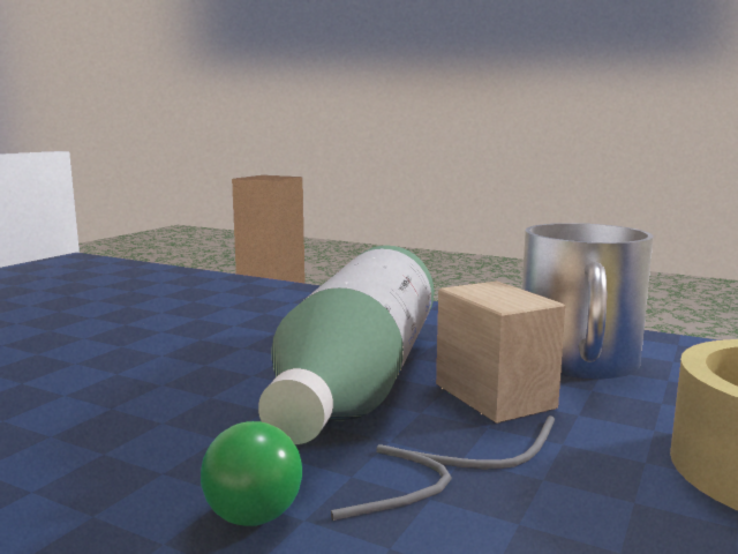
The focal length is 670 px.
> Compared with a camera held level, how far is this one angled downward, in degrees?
13
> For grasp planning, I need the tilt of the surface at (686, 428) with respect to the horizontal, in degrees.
90
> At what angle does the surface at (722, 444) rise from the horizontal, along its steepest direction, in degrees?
90
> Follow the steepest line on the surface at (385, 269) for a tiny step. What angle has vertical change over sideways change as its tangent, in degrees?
20
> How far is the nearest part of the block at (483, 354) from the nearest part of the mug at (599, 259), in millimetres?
22
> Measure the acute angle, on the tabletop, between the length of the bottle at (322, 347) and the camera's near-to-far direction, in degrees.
13
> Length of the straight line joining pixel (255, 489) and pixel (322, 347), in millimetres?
85
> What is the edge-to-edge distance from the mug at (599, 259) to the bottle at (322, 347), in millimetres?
62
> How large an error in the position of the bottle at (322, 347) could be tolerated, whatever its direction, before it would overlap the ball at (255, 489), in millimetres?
9
